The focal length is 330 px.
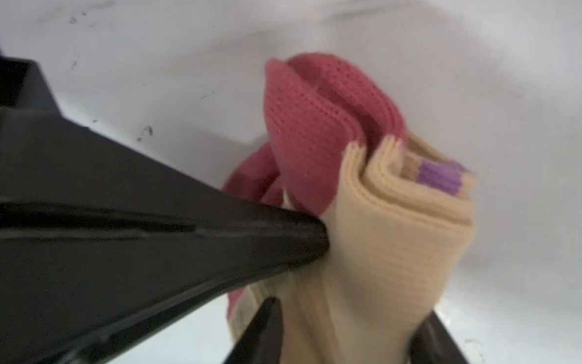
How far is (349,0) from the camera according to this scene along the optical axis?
0.11 meters

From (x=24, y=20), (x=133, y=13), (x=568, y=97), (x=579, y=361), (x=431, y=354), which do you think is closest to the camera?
(x=431, y=354)

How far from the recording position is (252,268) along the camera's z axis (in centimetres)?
9.2

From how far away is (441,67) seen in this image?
0.11 m

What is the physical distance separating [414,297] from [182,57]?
0.12 metres

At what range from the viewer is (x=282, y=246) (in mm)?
96

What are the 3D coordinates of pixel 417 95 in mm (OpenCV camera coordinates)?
(47, -30, 114)

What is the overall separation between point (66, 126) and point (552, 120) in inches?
5.48

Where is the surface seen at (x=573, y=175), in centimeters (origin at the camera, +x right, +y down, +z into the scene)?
(9.8, -0.2, 10.2)

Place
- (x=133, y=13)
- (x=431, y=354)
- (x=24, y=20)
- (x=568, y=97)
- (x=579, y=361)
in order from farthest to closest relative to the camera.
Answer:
1. (x=24, y=20)
2. (x=133, y=13)
3. (x=579, y=361)
4. (x=568, y=97)
5. (x=431, y=354)

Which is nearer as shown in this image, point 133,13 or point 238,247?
point 238,247

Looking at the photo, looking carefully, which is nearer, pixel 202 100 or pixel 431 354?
pixel 431 354

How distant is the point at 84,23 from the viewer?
15.6 cm

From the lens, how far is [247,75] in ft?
0.44

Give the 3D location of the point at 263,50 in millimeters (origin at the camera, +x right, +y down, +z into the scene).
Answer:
(-11, -50, 130)

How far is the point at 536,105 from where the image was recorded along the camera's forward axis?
0.10 metres

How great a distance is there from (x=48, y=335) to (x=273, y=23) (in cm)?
10.6

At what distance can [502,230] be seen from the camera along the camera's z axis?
4.55 inches

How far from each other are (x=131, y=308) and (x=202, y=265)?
1.5 centimetres

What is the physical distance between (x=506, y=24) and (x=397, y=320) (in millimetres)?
95

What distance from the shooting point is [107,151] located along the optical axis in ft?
0.27

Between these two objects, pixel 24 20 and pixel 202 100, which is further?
pixel 24 20
